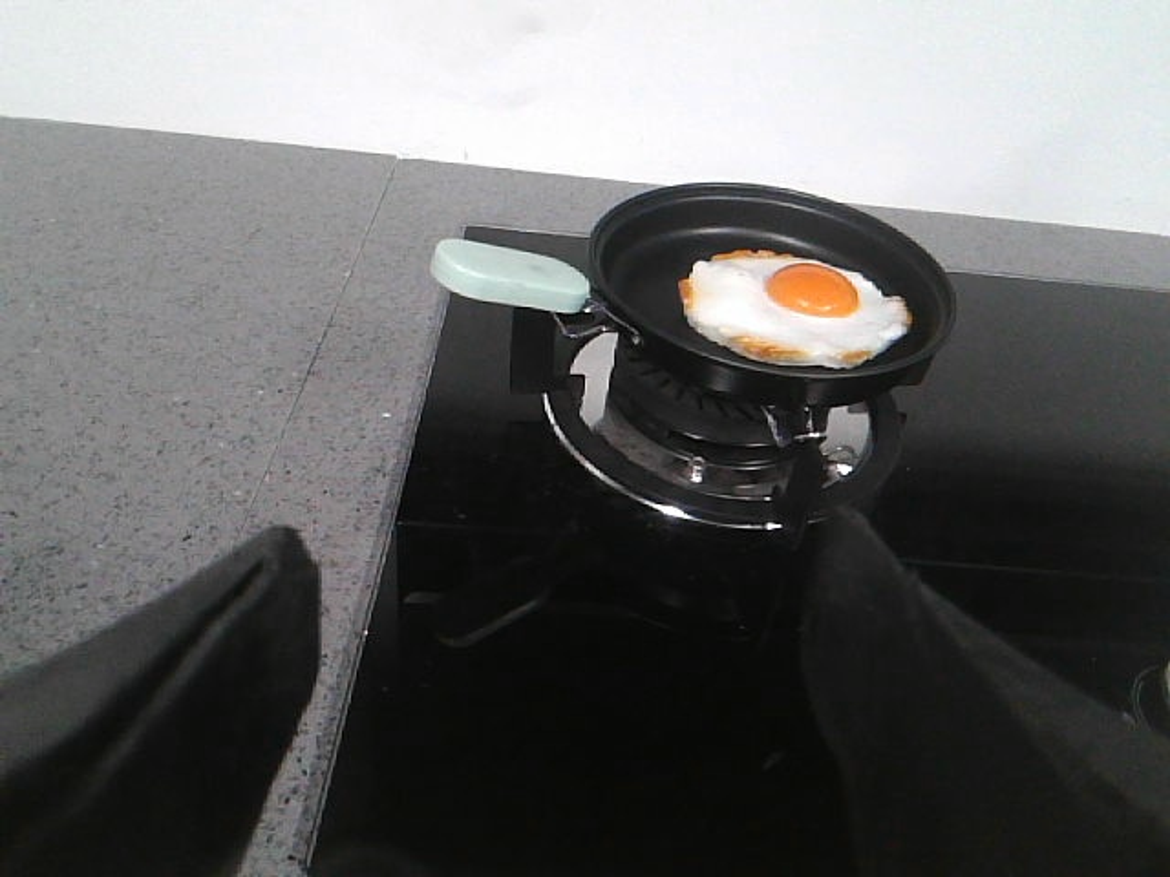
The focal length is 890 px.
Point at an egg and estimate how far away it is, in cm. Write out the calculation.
Pixel: (777, 309)
Opposite edges: (681, 289), (905, 334)
Apparent span = √((905 - 681)² + (334 - 289)²) = 228 px
Real span ≈ 10.2 cm
Depth = focal length × real span / apparent span = 890 × 10.2 / 228 = 39.8 cm
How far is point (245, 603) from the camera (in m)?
0.089
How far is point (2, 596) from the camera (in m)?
0.335
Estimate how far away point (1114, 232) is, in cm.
68.8
